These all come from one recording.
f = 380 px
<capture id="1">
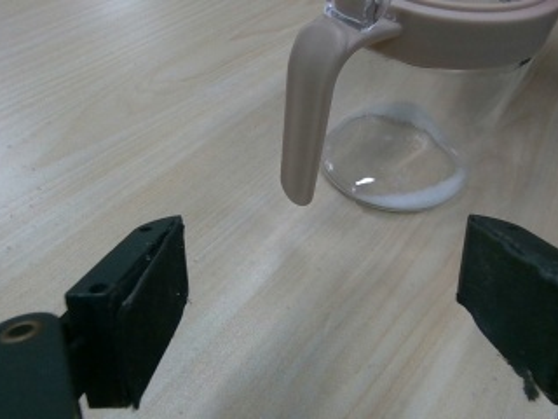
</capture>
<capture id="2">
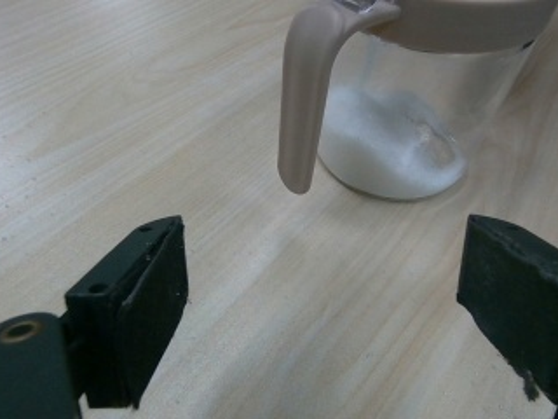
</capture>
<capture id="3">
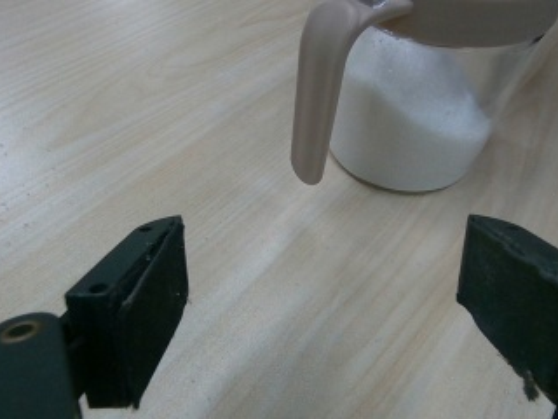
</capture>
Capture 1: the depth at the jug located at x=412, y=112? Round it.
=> approx. 9 in
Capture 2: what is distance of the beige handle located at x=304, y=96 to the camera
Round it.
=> approx. 5 in
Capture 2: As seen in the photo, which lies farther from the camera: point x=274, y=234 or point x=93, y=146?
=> point x=93, y=146
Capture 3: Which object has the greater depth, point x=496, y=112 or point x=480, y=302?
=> point x=496, y=112
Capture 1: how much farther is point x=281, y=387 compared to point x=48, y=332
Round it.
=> approx. 3 in
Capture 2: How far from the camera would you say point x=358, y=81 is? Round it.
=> approx. 6 in
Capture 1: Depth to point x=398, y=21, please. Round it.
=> approx. 4 in
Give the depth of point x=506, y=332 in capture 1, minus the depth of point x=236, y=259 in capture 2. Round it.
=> -3 in
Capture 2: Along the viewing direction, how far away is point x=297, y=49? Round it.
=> approx. 4 in
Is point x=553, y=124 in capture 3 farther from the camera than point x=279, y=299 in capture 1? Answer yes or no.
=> yes
